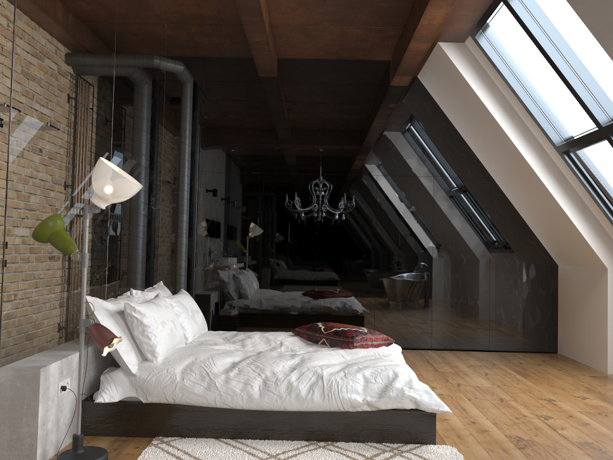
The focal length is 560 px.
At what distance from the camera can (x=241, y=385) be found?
3308 mm

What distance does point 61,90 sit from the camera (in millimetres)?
3405

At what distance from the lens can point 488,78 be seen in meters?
5.46

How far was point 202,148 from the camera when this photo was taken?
6.57 metres

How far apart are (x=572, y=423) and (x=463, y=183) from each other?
3.32 metres

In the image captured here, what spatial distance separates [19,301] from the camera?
9.77ft

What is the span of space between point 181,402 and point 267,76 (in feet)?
14.3

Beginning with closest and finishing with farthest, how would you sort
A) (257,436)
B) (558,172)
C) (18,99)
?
(18,99), (257,436), (558,172)

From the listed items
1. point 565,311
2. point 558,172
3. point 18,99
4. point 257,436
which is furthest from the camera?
point 565,311

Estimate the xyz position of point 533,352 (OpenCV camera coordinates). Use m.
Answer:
(2.60, 1.40, 6.44)

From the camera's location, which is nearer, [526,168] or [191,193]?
[526,168]

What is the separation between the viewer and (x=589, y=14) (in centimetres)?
336

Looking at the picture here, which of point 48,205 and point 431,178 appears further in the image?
point 431,178

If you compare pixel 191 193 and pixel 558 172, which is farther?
pixel 191 193

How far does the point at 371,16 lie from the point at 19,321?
4.07m

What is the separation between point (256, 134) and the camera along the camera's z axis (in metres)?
6.57

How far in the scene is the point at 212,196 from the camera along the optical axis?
258 inches

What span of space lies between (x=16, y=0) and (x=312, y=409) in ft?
8.91

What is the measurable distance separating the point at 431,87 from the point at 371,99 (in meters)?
0.70

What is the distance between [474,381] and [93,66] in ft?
13.0

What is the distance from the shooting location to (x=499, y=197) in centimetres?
651

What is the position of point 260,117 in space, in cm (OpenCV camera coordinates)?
(-55, -132, 658)

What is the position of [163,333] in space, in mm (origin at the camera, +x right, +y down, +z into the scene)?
(-904, 655, 3559)
